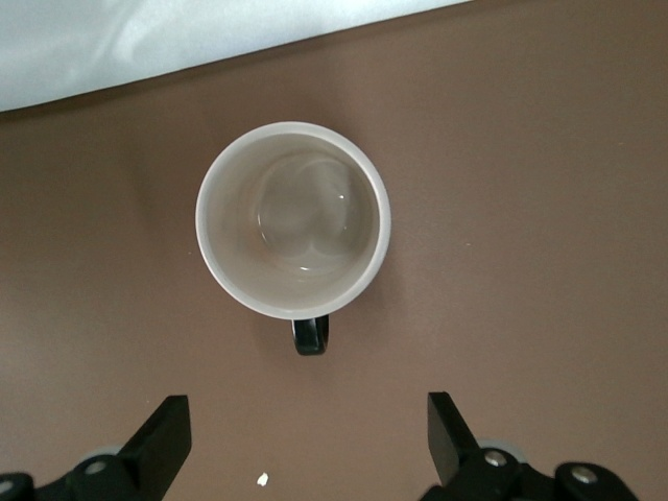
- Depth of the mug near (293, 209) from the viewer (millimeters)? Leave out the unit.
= 284
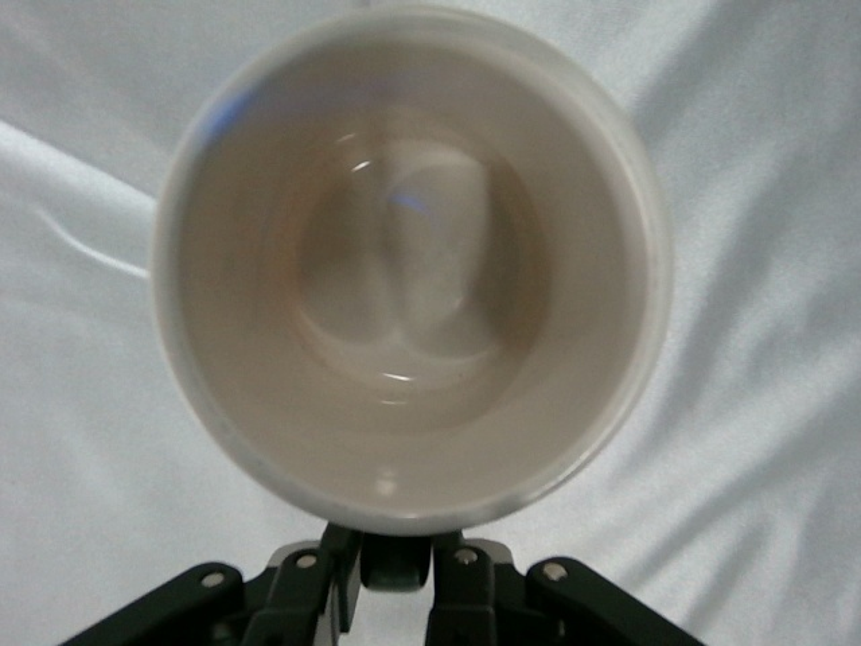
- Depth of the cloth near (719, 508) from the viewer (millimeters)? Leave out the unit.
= 197
